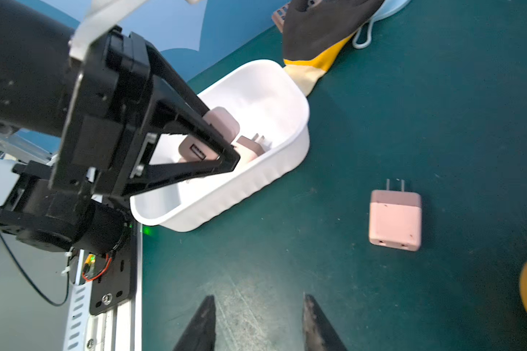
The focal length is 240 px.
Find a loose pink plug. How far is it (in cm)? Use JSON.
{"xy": [395, 220], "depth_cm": 22.4}
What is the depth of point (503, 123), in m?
0.249
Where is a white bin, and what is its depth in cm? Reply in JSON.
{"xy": [282, 165], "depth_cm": 28.7}
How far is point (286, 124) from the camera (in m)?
0.350
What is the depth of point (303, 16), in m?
0.395
